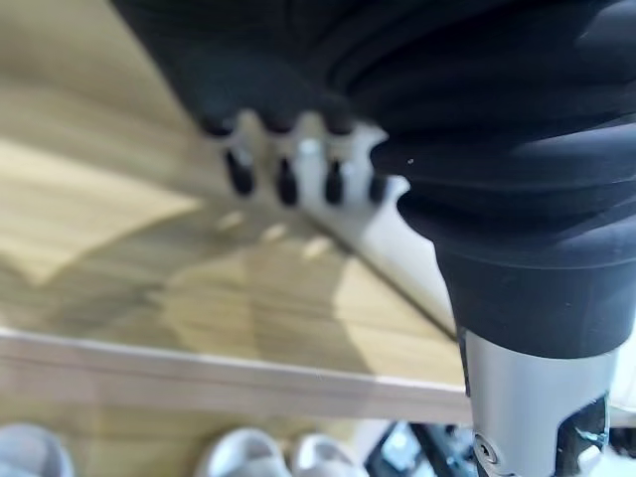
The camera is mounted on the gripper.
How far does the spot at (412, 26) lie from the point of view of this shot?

approximately 55 millimeters

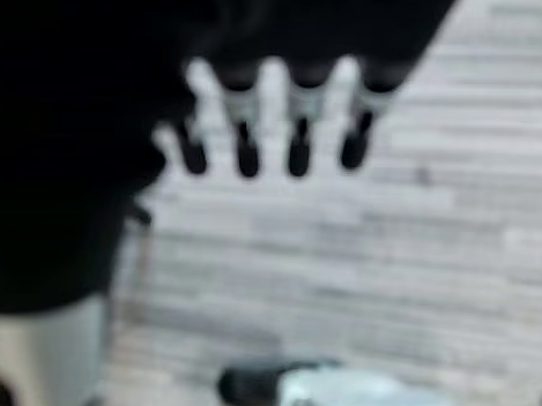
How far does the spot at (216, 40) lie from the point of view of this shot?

approximately 73 millimeters

